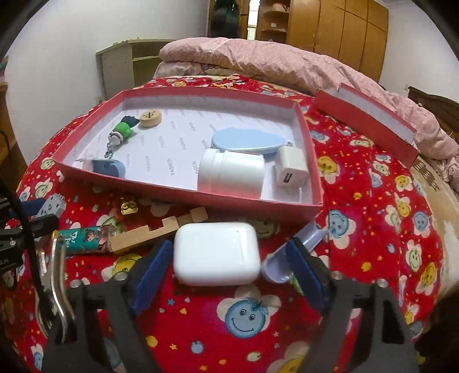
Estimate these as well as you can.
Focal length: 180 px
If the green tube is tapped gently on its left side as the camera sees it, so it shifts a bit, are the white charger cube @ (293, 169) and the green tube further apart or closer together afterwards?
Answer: closer together
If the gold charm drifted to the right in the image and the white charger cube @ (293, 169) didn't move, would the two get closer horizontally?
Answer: yes
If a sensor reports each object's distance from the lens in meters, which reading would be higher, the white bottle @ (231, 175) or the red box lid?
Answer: the red box lid
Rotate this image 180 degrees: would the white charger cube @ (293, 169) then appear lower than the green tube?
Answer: yes
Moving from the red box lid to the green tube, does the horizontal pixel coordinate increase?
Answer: no
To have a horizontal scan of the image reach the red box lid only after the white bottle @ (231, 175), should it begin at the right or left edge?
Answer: left
